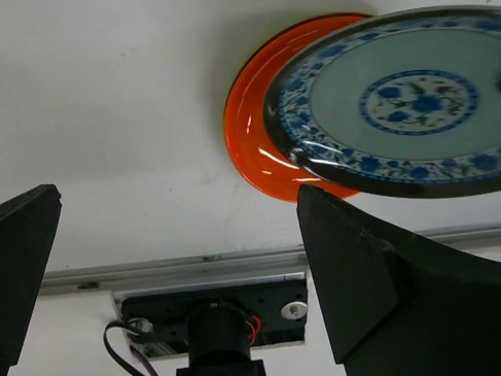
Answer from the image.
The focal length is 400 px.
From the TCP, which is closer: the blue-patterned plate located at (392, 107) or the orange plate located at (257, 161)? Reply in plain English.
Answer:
That would be the blue-patterned plate.
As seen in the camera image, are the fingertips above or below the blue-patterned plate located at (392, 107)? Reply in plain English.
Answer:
In the camera image, the fingertips are below the blue-patterned plate located at (392, 107).
